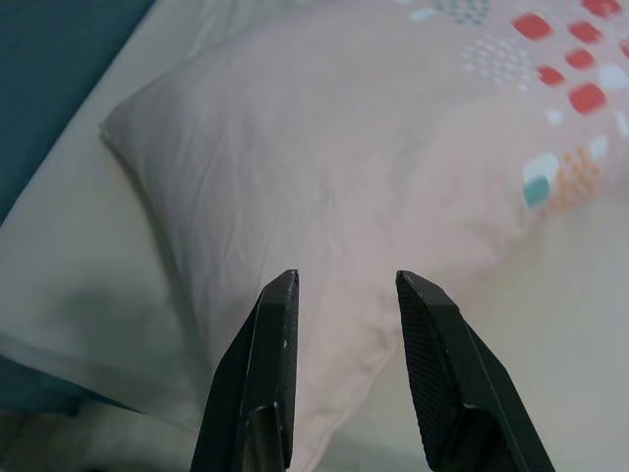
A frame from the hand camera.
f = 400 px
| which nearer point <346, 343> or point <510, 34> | Point <346, 343> |
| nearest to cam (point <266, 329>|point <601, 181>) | Point <266, 329> |
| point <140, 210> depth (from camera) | 15 inches |
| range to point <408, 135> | 11 inches |
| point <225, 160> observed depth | 11 inches |
